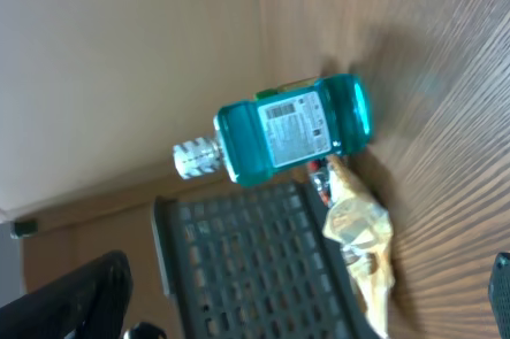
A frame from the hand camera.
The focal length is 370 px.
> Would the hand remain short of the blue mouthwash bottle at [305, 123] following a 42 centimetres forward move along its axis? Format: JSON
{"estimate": false}
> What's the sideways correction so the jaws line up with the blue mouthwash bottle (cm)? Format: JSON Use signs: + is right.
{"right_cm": -0.6}
